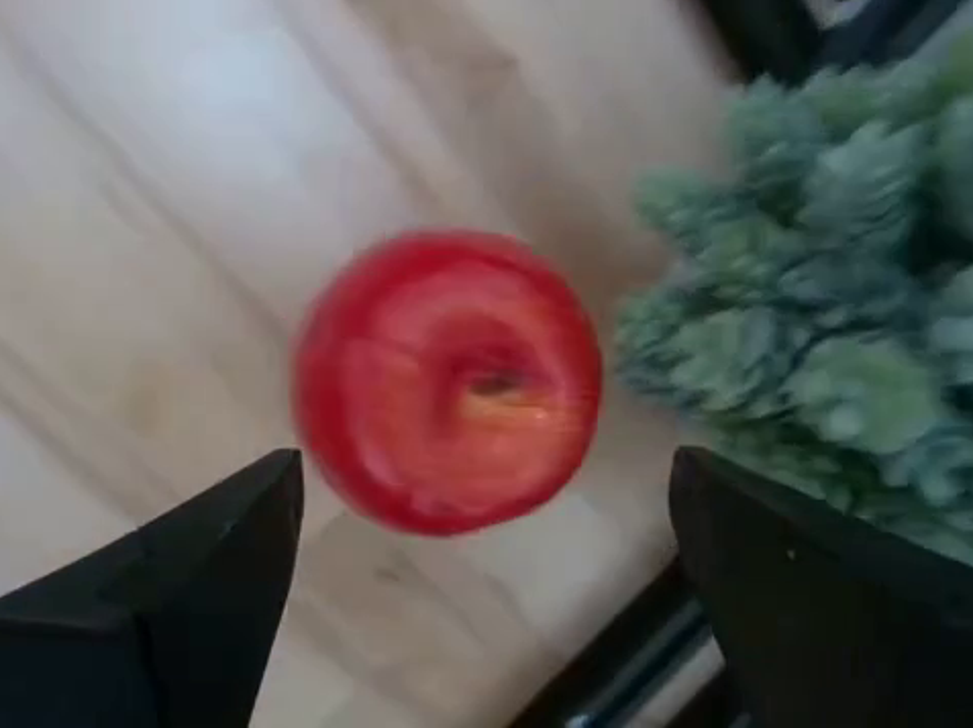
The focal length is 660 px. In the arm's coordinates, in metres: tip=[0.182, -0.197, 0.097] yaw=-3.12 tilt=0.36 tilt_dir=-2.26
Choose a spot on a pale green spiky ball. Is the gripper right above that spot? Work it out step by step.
Pale green spiky ball: pixel (869, 343)
Spot straight below the gripper: (426, 428)
Offset right in the picture: about 0.074 m
Offset up in the picture: about 0.021 m
Picture right, in the arm's axes = (cos(yaw), sin(yaw)) = (cos(-3.12), sin(-3.12)) = (-1.000, -0.022)
Picture up, in the arm's axes = (-sin(yaw), cos(yaw)) = (0.022, -1.000)
Move = offset right * picture right + offset up * picture up = 0.074 * (-1.000, -0.022) + 0.021 * (0.022, -1.000) = (-0.074, -0.023) m
Goal = tip + move = (0.182, -0.197) + (-0.074, -0.023) = (0.108, -0.220) m
Length of the move = sqrt((-0.074)^2 + (-0.023)^2) = 0.077 m
Lined up (within 0.02 m)? 0.077 >= 0.02, so no
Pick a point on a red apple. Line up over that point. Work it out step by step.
Red apple: pixel (449, 382)
Spot straight below the gripper: (426, 428)
Offset right in the picture: about 0.006 m
Offset up in the picture: about 0.011 m
Picture right, in the arm's axes = (cos(yaw), sin(yaw)) = (cos(-3.12), sin(-3.12)) = (-1.000, -0.022)
Picture up, in the arm's axes = (-sin(yaw), cos(yaw)) = (0.022, -1.000)
Move = offset right * picture right + offset up * picture up = 0.006 * (-1.000, -0.022) + 0.011 * (0.022, -1.000) = (-0.006, -0.011) m
Goal = tip + move = (0.182, -0.197) + (-0.006, -0.011) = (0.176, -0.208) m
Length of the move = sqrt((-0.006)^2 + (-0.011)^2) = 0.013 m
Already lined up (within 0.02 m)? 0.013 < 0.02, so yes
